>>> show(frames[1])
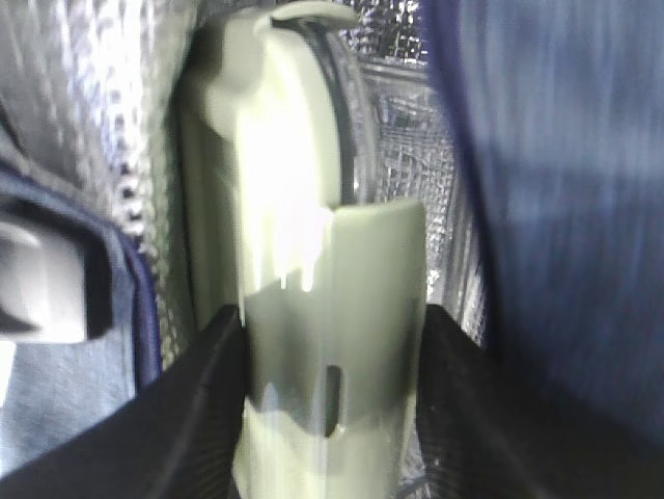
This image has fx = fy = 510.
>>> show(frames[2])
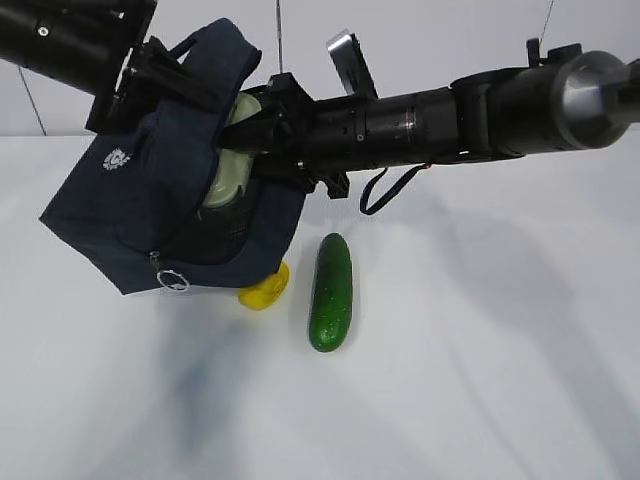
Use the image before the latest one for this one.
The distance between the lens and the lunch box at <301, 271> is 9.0 cm.
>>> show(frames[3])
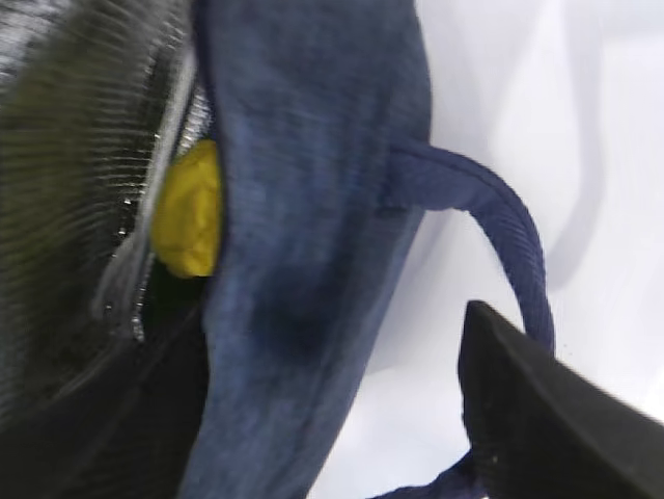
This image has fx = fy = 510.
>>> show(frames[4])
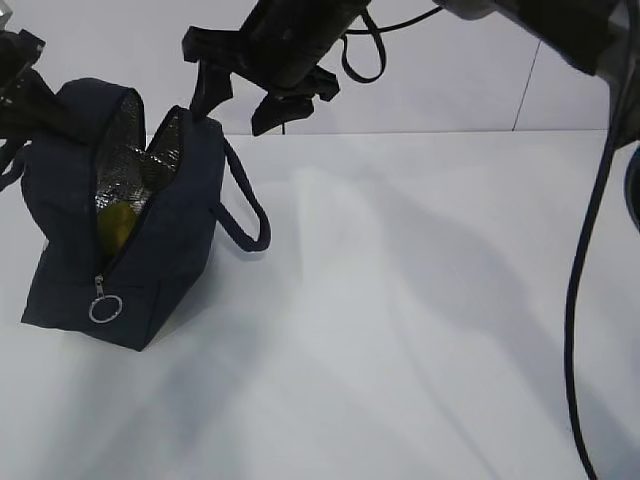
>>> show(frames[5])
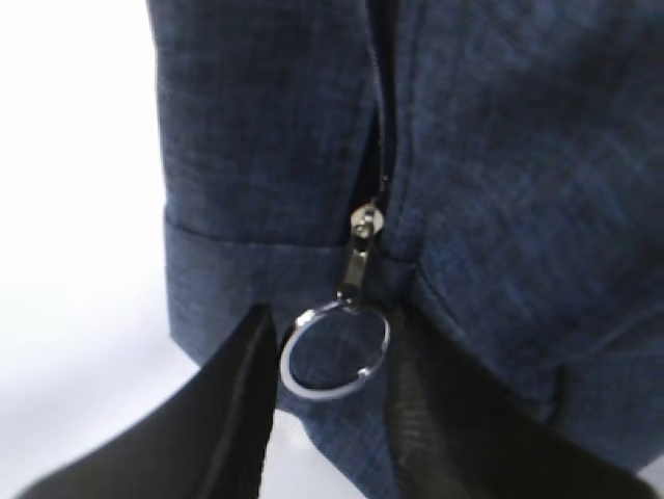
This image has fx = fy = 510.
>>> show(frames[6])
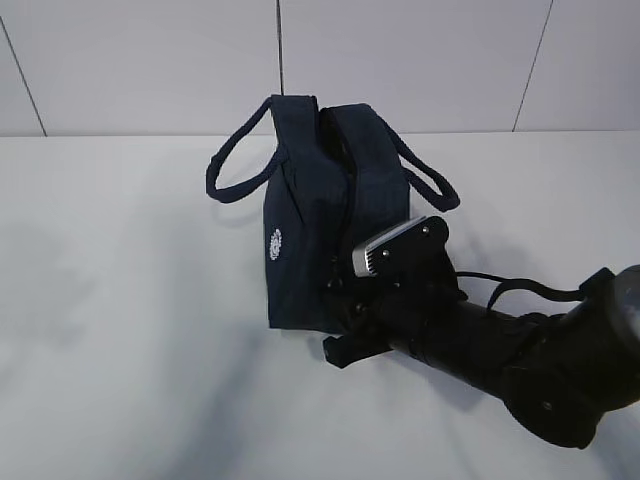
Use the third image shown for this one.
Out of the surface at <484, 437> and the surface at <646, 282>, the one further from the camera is the surface at <646, 282>.
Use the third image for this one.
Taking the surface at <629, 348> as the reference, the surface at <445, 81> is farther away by 5.5 cm.
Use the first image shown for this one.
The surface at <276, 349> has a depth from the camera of 9.9 cm.
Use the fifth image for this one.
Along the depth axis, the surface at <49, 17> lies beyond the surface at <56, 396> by 22.5 cm.
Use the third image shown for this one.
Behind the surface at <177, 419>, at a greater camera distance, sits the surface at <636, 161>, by 16.8 cm.
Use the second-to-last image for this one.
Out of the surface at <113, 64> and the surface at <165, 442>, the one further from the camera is the surface at <113, 64>.
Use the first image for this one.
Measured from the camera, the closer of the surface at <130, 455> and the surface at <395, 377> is the surface at <130, 455>.
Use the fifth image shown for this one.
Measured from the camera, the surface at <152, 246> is 23.0 cm away.
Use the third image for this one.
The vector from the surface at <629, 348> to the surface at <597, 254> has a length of 5.0 cm.
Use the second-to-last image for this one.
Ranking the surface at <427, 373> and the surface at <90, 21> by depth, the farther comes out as the surface at <90, 21>.
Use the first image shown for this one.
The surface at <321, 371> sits 9.3 cm from the camera.
